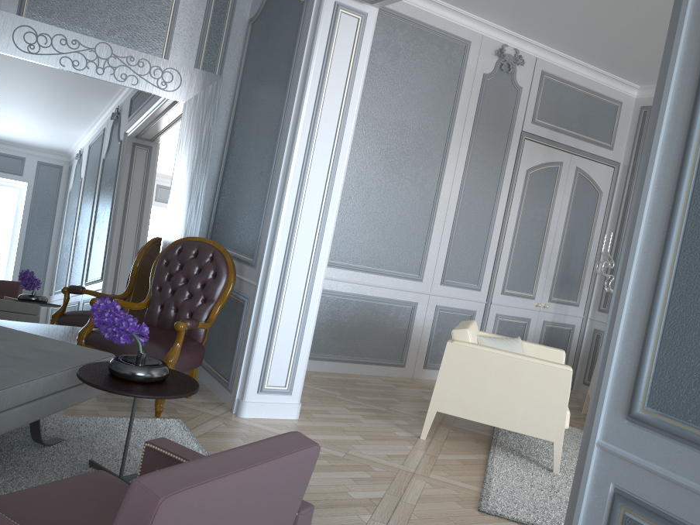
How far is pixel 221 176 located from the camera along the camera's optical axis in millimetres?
4206

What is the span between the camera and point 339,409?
4.00 meters

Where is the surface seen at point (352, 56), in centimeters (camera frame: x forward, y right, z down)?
(349, 1, -105)

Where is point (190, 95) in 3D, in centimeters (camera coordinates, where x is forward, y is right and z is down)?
(405, -95, -99)

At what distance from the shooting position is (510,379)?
12.0 ft

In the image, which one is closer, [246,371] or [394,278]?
[246,371]

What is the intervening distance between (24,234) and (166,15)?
1491 mm

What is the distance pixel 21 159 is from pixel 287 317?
1641mm

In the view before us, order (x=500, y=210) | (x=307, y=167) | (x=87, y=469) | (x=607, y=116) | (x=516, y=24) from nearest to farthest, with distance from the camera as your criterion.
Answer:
1. (x=87, y=469)
2. (x=307, y=167)
3. (x=516, y=24)
4. (x=500, y=210)
5. (x=607, y=116)

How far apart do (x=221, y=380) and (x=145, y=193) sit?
1166mm

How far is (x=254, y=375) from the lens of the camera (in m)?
3.49

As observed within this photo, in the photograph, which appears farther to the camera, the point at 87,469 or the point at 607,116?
the point at 607,116

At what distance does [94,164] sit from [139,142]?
0.94ft

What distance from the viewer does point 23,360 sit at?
95.0 inches

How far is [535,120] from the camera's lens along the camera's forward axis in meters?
5.51

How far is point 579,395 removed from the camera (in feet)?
19.7

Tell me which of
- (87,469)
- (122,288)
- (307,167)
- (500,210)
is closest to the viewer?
(87,469)

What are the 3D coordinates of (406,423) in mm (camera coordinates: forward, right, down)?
(3975, 322, 926)

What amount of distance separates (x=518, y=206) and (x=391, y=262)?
1.28m

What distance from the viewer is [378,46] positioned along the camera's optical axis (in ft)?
15.5

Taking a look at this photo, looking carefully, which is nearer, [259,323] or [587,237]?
[259,323]

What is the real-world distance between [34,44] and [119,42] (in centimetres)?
46

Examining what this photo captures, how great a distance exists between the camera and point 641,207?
1.63 m
